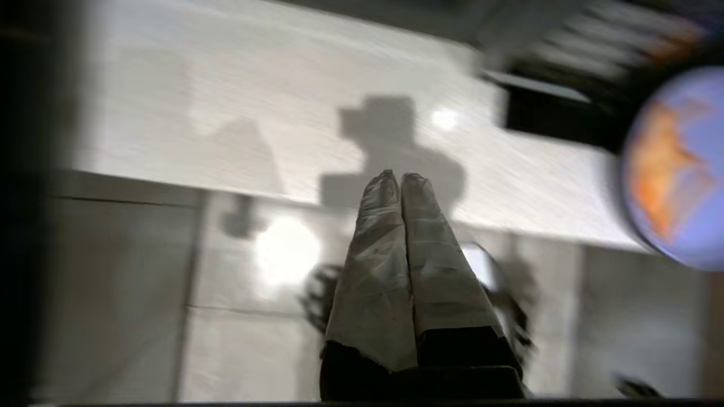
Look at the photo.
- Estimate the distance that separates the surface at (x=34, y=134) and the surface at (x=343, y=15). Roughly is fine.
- About 29 centimetres.
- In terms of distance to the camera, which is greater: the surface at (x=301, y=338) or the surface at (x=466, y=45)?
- The surface at (x=301, y=338).
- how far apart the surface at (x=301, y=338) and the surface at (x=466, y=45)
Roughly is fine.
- About 100 centimetres.
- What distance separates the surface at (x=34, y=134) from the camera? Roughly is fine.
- About 31 centimetres.
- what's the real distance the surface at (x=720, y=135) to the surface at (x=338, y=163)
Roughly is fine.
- About 41 centimetres.
